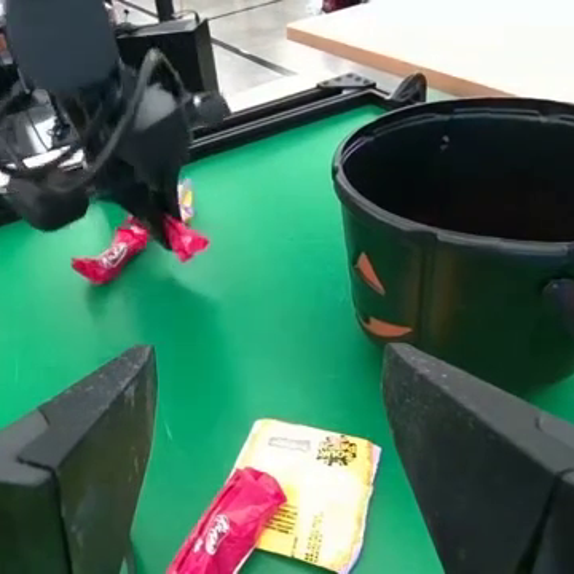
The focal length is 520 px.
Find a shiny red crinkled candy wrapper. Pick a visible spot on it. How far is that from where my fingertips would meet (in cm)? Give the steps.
Where the fingertips would meet: pixel (271, 371), depth: about 10.9 cm
Shiny red crinkled candy wrapper: pixel (249, 499), depth: about 27.1 cm
Ahead = object depth - fingertip depth = 27.1 - 10.9 = 16.2 cm
Right of the fingertips: about 0.4 cm
Down from the fingertips: about 9.5 cm
Distance = sqrt(ahead^2 + right^2 + down^2) = sqrt(16.2^2 + 0.4^2 + 9.5^2) = 18.8 cm
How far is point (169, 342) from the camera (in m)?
0.41
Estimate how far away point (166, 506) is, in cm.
30.0
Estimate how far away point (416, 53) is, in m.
0.76
